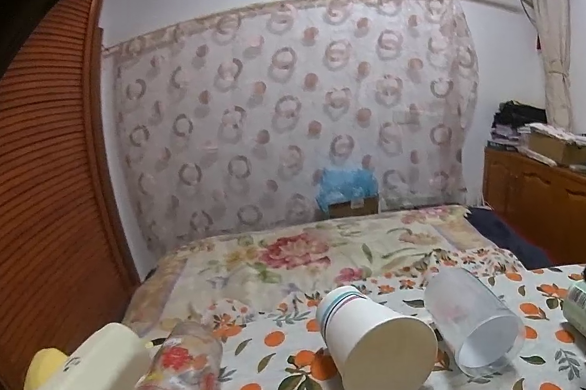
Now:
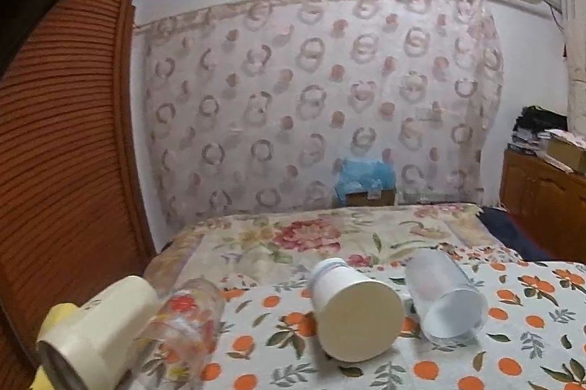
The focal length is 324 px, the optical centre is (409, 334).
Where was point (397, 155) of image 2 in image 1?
[377, 161]
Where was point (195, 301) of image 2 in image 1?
[188, 351]
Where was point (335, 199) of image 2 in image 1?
[318, 211]
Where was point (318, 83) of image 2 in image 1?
[292, 93]
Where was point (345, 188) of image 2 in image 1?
[327, 198]
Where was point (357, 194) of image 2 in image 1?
[340, 204]
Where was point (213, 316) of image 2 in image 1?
[211, 363]
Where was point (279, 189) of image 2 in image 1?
[259, 205]
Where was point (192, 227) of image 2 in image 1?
[175, 252]
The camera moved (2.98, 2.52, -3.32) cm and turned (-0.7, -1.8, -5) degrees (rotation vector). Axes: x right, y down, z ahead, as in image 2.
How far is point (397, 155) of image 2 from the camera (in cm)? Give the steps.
Same point in image 1: (377, 161)
Lens distortion: too large to triangulate
Estimated depth ~ 187.3 cm
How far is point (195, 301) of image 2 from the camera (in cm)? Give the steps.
Same point in image 1: (188, 351)
Lens distortion: too large to triangulate
Estimated depth ~ 23.5 cm
